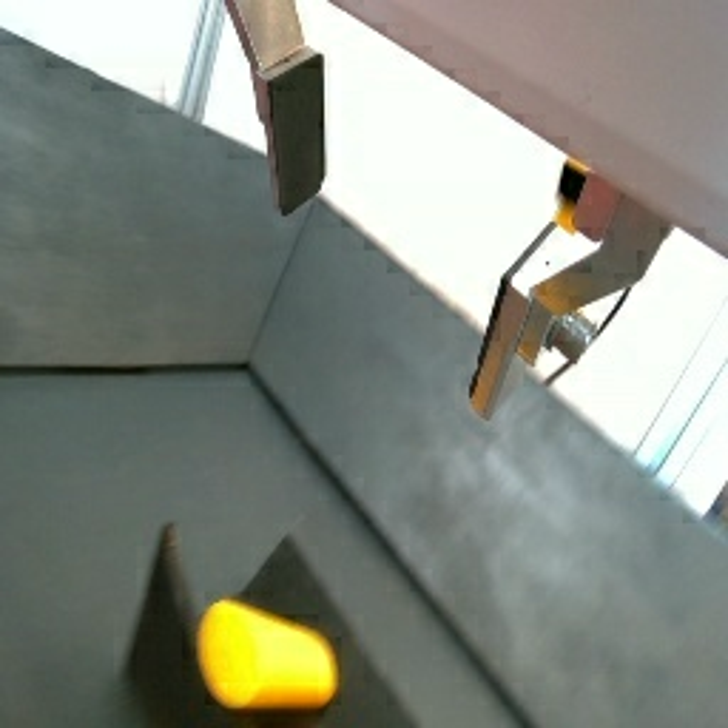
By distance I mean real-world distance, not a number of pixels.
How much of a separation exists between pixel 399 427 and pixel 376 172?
0.343 meters

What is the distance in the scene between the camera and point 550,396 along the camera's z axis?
0.446 meters

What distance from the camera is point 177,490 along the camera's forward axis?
0.337 m

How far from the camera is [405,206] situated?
2.095 ft

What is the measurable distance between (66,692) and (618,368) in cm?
53.1

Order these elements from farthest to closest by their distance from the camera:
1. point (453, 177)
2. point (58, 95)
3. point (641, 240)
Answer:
point (453, 177) → point (58, 95) → point (641, 240)

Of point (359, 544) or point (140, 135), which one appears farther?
point (140, 135)

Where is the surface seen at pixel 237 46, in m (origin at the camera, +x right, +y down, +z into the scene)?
(-0.224, -0.455, 0.837)

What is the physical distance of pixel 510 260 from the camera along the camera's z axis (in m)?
0.567

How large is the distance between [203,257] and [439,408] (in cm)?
27.6

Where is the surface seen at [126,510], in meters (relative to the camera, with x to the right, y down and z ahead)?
(-0.156, 0.073, 0.301)

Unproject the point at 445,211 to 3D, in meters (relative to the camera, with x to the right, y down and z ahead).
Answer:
(0.122, -0.159, 0.608)

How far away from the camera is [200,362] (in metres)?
0.461

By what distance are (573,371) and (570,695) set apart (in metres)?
0.279

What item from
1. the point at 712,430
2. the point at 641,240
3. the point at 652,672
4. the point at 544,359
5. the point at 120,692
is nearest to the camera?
the point at 641,240

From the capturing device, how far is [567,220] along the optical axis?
0.480 m

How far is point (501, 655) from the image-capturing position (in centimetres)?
35.0

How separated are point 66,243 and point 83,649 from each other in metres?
0.257

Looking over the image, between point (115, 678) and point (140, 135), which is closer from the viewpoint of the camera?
point (115, 678)

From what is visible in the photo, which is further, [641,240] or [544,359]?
[544,359]

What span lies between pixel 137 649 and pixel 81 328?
23.3cm

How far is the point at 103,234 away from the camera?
1.294 ft

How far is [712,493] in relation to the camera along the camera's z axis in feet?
1.427
